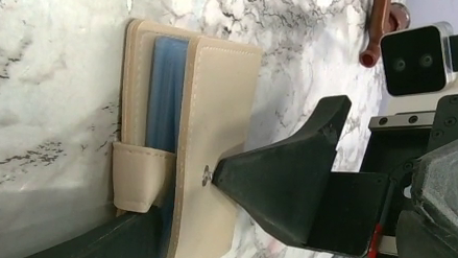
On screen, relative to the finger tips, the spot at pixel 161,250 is lower.
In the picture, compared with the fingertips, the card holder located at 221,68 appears higher.
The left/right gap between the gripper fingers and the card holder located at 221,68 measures 20 millimeters to the left.
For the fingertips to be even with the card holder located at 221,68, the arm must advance 47 millimeters.
